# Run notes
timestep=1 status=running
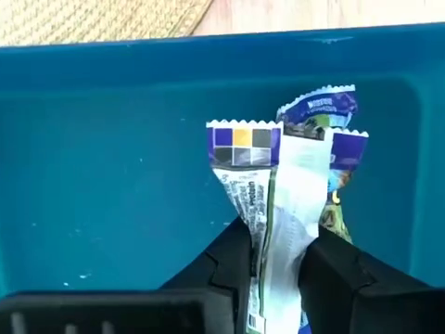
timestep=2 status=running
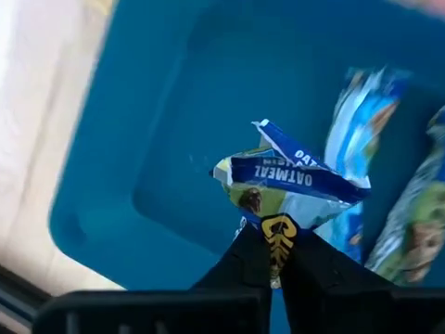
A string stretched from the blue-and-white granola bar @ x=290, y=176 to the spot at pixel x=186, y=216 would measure 15.5 cm.
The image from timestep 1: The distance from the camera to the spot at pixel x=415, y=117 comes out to 14.1 cm.
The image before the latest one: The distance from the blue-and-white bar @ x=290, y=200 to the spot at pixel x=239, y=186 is 1.4 cm.
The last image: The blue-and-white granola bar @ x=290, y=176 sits 8.9 cm from the camera.
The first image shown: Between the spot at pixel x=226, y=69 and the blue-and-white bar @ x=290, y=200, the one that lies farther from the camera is the spot at pixel x=226, y=69.
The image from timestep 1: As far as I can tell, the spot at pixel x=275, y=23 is 14.6 cm from the camera.
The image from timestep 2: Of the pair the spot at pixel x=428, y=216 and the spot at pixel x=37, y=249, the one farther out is the spot at pixel x=37, y=249.
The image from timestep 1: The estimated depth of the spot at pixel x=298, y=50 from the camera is 10.2 cm.
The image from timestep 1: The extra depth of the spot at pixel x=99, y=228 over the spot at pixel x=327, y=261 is 10.2 cm.
